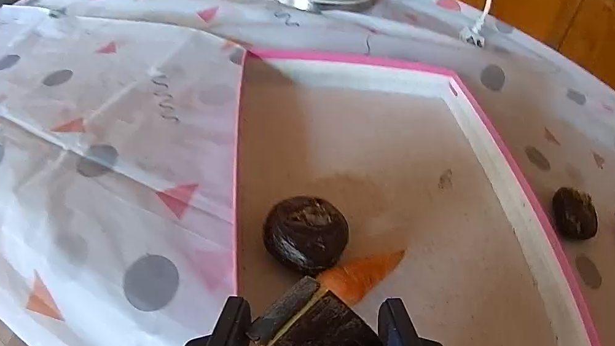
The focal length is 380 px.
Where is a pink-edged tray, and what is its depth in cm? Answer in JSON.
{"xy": [392, 141], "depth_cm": 27.1}
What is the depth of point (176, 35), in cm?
32.5
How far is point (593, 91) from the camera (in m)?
0.43
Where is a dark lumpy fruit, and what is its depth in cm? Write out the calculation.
Pixel: (307, 233)
Edges: (268, 214), (342, 251)
Size in pixels = √((342 − 268)² + (251 − 214)²) = 83 px
Real size ≈ 4.0 cm
Distance from the camera = focal length × real size / size in pixels = 380 × 4.0 / 83 = 18.3 cm
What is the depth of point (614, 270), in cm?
23.6
